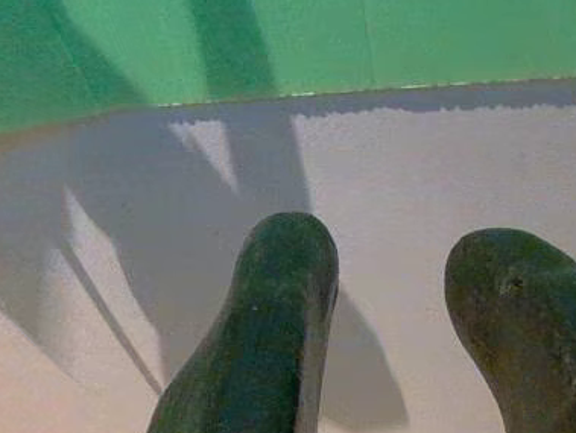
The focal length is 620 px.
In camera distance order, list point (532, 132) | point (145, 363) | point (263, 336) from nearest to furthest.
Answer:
point (263, 336) < point (532, 132) < point (145, 363)

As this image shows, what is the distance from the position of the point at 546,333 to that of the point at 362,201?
21.2 cm

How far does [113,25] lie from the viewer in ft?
0.730

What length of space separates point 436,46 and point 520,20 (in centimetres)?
2.8

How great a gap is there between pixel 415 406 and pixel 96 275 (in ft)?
0.737

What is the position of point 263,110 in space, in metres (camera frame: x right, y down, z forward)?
(-0.009, -0.043, 0.249)

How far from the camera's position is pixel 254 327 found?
2.64 inches

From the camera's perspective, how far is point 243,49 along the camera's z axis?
0.221 metres

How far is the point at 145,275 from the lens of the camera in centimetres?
35.1

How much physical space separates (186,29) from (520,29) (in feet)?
0.373

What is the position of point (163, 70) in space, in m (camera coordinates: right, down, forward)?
(-0.046, -0.054, 0.233)

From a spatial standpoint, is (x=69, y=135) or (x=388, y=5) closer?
(x=388, y=5)

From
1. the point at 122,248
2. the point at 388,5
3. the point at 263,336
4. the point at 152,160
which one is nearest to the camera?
the point at 263,336

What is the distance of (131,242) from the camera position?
33.0 cm

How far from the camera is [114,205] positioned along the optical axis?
1.017ft

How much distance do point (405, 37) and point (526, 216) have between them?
11.2 cm

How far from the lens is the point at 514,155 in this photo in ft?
0.804

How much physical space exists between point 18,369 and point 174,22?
0.342m

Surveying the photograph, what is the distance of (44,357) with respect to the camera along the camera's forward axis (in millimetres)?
444

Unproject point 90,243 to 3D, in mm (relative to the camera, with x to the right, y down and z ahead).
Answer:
(-104, 14, 338)

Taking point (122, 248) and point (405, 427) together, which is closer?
point (122, 248)

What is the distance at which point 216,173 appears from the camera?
0.281 meters

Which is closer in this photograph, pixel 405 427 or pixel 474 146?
pixel 474 146
